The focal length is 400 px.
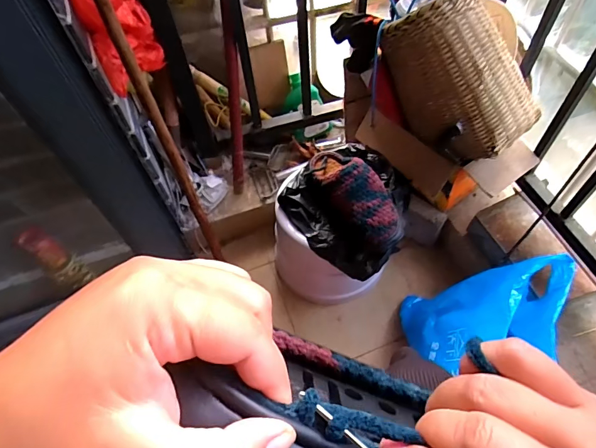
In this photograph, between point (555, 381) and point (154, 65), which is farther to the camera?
point (154, 65)

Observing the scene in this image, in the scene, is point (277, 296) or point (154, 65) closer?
point (154, 65)

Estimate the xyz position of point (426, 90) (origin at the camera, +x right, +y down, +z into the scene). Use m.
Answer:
(0.253, -0.262, 0.772)

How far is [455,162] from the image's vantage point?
0.823m

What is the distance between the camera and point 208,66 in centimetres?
106.7

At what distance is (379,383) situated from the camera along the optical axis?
245 millimetres

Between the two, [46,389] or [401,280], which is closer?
[46,389]

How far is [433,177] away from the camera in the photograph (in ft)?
2.886

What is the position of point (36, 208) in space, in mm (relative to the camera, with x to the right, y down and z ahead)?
(-519, -31, 856)

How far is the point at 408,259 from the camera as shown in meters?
1.069

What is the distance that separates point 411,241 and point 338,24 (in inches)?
22.53

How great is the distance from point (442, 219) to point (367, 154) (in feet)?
0.878

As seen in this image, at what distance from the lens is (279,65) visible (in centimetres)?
106.3

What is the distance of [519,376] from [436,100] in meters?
0.722

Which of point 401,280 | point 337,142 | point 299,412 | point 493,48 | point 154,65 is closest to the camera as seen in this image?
point 299,412

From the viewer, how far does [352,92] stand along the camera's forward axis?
973 millimetres

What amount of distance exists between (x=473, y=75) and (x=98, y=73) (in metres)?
0.622

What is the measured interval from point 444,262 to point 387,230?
0.397m

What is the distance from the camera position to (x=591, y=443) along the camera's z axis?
12.1 centimetres

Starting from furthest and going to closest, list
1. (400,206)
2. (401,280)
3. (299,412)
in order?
(401,280)
(400,206)
(299,412)

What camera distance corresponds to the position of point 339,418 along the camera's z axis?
14.8 cm

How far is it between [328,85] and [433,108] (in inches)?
15.86

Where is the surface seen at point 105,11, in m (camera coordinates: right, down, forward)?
(-0.256, -0.285, 0.567)
